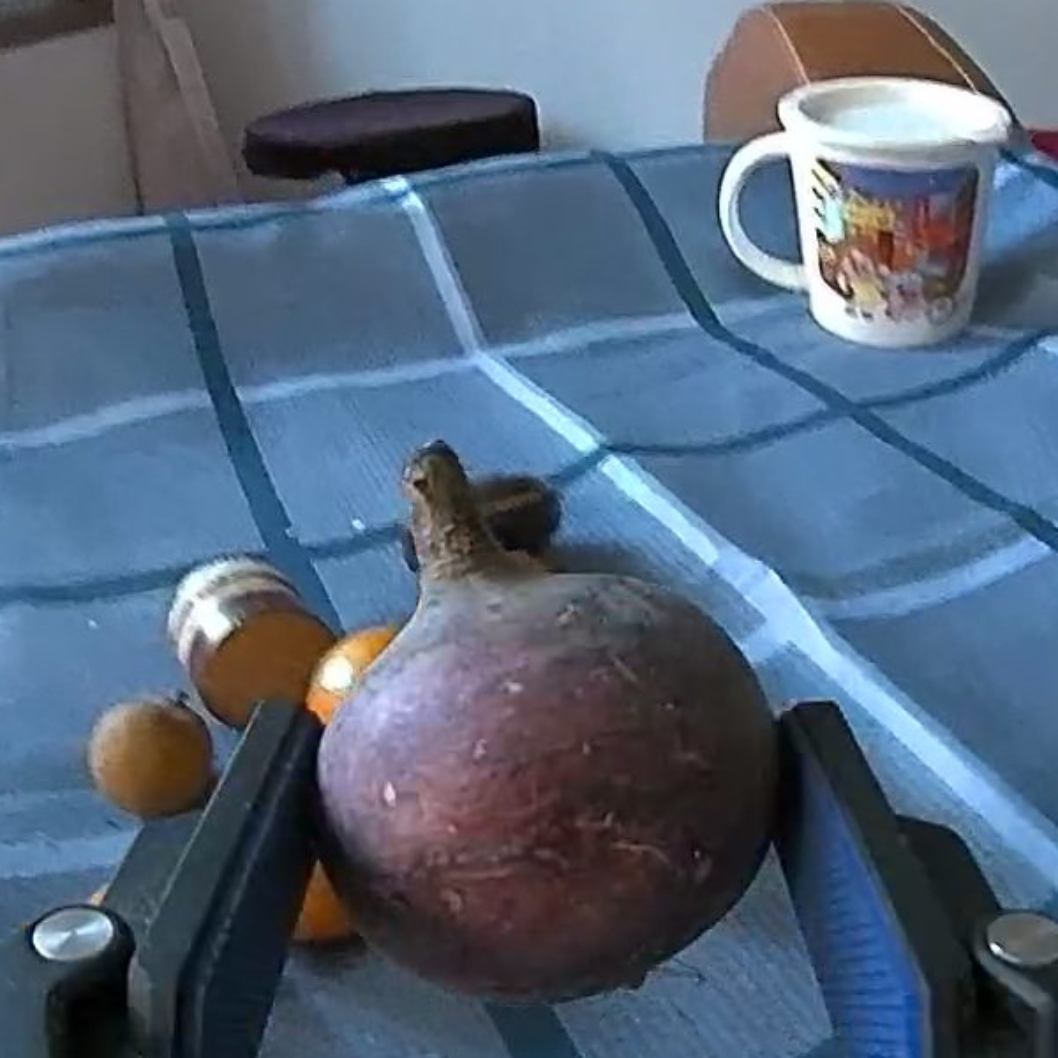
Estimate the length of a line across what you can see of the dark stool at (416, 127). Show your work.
Actual span ≈ 60.2 cm
Opposite edges: (244, 159), (536, 106)
Span in pixels = √((536 − 244)² + (159 − 106)²) = 297 px
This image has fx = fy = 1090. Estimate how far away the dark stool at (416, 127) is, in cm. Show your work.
Distance = focal length × actual span / span in pixels = 1090 × 60.2 / 297 = 220.9 cm
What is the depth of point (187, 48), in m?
2.327
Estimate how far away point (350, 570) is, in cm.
30.6
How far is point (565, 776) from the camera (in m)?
0.092
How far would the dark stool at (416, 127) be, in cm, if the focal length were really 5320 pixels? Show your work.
Distance = focal length × actual span / span in pixels = 5320 × 60.2 / 297 = 1078.3 cm
